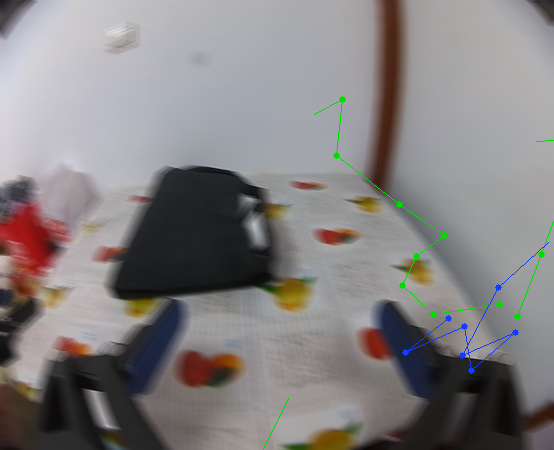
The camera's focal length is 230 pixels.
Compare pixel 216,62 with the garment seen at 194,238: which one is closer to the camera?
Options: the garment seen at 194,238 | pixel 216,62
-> the garment seen at 194,238
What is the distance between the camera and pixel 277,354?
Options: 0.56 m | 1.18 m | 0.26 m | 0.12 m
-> 0.26 m
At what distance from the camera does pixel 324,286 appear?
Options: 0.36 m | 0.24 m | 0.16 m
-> 0.36 m
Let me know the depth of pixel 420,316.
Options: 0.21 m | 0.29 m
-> 0.29 m
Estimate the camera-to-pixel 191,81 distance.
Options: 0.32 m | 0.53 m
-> 0.53 m
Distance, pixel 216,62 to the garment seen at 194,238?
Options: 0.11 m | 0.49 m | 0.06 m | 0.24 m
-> 0.49 m
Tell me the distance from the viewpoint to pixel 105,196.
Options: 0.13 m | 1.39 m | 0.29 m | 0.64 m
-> 0.64 m
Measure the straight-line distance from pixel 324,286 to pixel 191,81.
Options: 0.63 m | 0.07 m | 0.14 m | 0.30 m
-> 0.63 m
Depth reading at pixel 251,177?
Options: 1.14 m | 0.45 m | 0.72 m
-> 0.72 m
